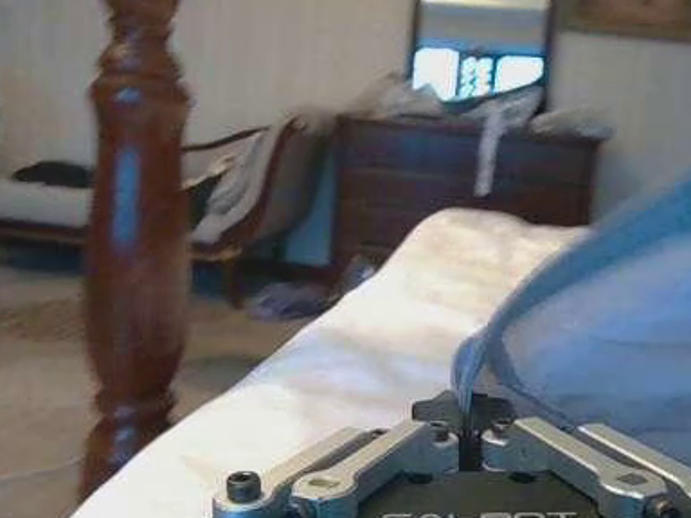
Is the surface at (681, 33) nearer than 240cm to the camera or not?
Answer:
No.
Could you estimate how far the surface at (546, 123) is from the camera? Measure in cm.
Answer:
The estimated depth of the surface at (546, 123) from the camera is 307.7cm.
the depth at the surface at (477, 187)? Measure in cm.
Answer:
Measured from the camera, the surface at (477, 187) is 307.3cm away.
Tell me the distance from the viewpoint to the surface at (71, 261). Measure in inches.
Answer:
From where the picture was taken, the surface at (71, 261) is about 149.5in away.
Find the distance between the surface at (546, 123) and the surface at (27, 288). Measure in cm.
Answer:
The vector from the surface at (546, 123) to the surface at (27, 288) has a length of 237.7cm.
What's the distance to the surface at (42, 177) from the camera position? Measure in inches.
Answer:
The distance from the camera to the surface at (42, 177) is 152.7in.
